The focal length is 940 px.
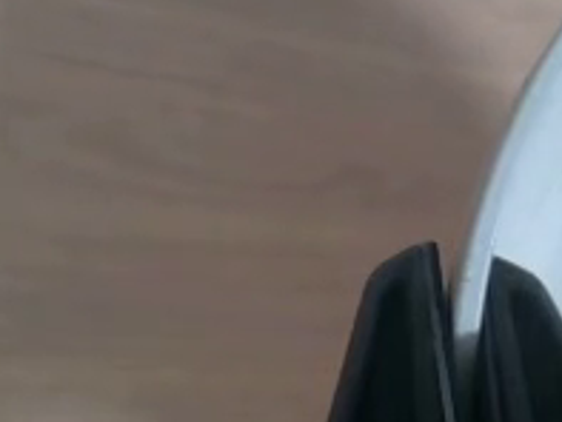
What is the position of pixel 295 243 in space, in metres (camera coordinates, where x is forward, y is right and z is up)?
(0.173, 0.003, -0.006)

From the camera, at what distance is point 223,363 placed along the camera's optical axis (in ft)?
0.518

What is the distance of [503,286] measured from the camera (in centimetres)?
10.1

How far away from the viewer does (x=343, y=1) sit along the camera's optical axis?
0.206m

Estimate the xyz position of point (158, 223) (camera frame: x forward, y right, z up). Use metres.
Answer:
(0.164, -0.021, -0.003)

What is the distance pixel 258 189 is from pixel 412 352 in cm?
8.6

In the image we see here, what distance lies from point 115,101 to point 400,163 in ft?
0.188

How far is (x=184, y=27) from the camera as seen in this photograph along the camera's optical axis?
186 mm

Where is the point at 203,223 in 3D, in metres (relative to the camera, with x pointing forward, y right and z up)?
(0.168, -0.013, -0.003)

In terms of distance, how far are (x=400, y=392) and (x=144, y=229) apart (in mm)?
84

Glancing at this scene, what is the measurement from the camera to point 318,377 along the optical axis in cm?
16.5

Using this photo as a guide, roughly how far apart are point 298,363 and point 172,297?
2.5 cm

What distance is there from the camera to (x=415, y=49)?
207mm

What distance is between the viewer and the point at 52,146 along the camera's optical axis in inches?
6.46

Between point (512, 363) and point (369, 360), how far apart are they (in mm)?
14

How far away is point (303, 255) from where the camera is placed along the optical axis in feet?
0.566

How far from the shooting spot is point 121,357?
5.99 inches
